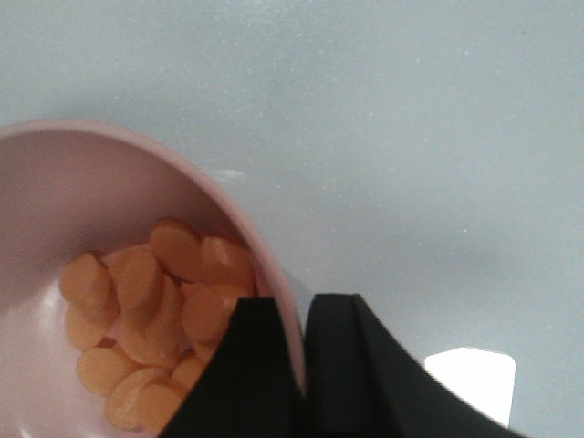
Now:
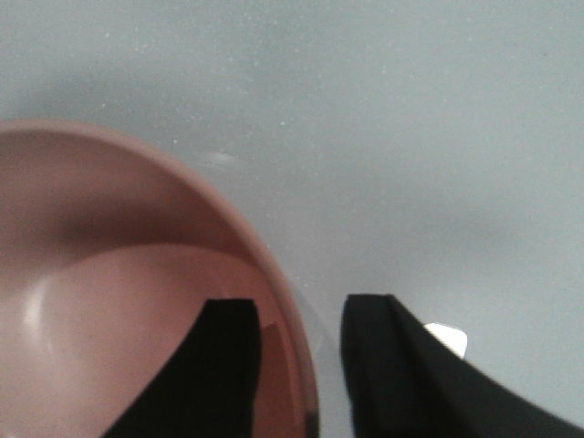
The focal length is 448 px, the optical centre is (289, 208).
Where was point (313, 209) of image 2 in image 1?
[322, 217]
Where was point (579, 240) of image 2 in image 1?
out of view
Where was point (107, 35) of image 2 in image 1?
[131, 68]
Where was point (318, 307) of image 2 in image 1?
hidden
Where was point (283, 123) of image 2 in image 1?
[291, 139]
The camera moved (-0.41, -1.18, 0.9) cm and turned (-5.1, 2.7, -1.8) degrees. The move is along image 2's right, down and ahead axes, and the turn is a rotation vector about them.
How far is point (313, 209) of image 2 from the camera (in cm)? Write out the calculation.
Same point in image 1: (322, 217)
Lens distortion: small
With the camera's turn undone = (322, 217) rotated by (5.1, -2.7, 1.8) degrees = (301, 178)
Shift in y = 178 − 209 = -31 px
Pixels from centre = 178 − 208 = -30 px
Depth = (focal length × move down − pixels from centre × move ahead) ÷ shift = (448 × (-1.18) − (-30) × 0.9) ÷ (-31) = (-528.64 − (-27)) ÷ (-31) = -501.64 ÷ (-31) = 16.2 cm
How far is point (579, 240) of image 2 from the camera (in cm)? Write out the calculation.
Same point in image 1: out of view, so can't triangulate
Depth ≈ 15.1 cm
